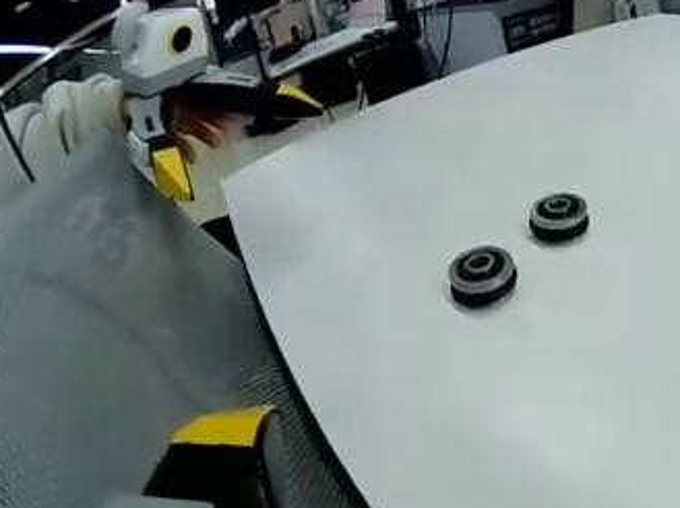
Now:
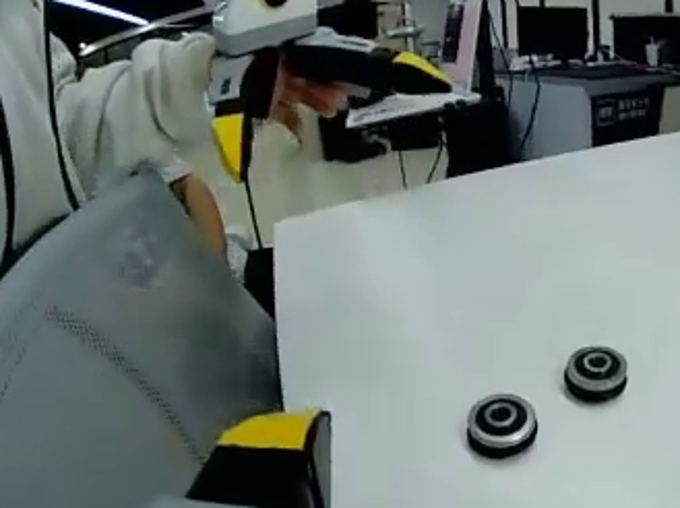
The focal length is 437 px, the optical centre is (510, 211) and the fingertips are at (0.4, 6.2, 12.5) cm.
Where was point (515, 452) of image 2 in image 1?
[498, 296]
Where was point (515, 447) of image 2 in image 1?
[497, 291]
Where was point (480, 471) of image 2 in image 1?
[467, 322]
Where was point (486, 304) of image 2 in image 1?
[440, 188]
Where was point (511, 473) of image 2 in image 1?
[497, 319]
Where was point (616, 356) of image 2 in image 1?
[575, 198]
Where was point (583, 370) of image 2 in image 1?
[546, 213]
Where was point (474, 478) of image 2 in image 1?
[465, 328]
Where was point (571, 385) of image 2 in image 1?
[537, 229]
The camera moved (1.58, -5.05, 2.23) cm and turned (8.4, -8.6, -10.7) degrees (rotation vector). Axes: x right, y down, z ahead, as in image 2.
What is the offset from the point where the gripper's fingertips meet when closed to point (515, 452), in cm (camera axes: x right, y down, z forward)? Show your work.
Same point in image 1: (498, 296)
Lens distortion: too large to triangulate
Depth ≈ 23.1 cm
Right of the camera ≈ 0.3 cm
Down from the camera ≈ 14.3 cm
Offset = (right, down, depth) - fingertips = (0.3, 14.3, 23.1) - (0.4, 6.2, 12.5) = (-0.1, 8.1, 10.6) cm
Between the fingers? no
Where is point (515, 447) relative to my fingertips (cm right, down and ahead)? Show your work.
Same point in image 1: (497, 291)
Lens distortion: too large to triangulate
Depth ≈ 22.8 cm
Right of the camera ≈ 0.3 cm
Down from the camera ≈ 13.7 cm
Offset = (right, down, depth) - fingertips = (0.3, 13.7, 22.8) - (0.4, 6.2, 12.5) = (-0.1, 7.5, 10.3) cm
Between the fingers? no
